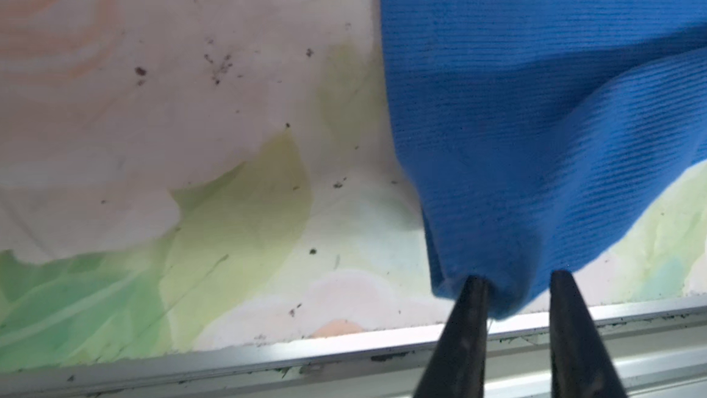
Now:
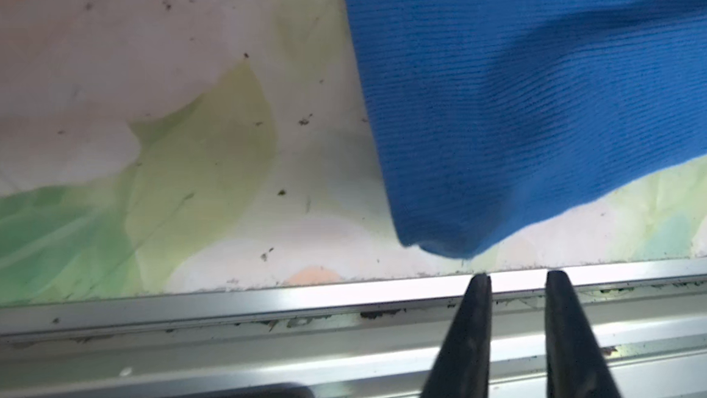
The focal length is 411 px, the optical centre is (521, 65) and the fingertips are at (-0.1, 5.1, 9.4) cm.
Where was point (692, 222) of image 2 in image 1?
[684, 265]
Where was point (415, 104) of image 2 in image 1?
[448, 159]
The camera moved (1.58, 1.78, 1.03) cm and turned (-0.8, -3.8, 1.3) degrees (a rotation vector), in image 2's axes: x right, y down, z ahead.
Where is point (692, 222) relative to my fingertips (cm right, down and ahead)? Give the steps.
Match in image 1: (684, 265)
Lens distortion: small, but non-square pixels can throw off triangulation
Depth by eye ≈ 15.9 cm
Right of the camera ≈ 6.6 cm
Down from the camera ≈ 5.7 cm
From the fingertips = (right, down, depth) - fingertips = (6.6, 5.7, 15.9) - (-0.1, 5.1, 9.4) = (6.7, 0.6, 6.5) cm
Between the fingers? no
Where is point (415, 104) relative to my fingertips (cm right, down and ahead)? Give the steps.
Match in image 1: (448, 159)
Lens distortion: small
Without the rotation = (448, 159) rotated by (0.8, 3.8, -1.3) degrees = (478, 153)
Parallax in x = 478 - 415 = 63 px
Pixels from centre = 478 - 521 = -43 px
Depth = (focal length × move right - pixels from centre × move ahead) / parallax = (411 × 1.58 - (-43) × 1.03) / 63 = (649.38 - (-44.29)) / 63 = 693.67 / 63 = 11.0 cm
Right of the camera = (x - centre x) × depth / focal length = (415 - 521) × 11.0 / 411 = -2.8 cm
Down from the camera = (y - centre y) × depth / focal length = (104 - 65) × 11.0 / 411 = 1.0 cm
From the fingertips = (right, down, depth) - fingertips = (-2.8, 1.0, 11.0) - (-0.1, 5.1, 9.4) = (-2.7, -4.1, 1.6) cm
Between the fingers? no
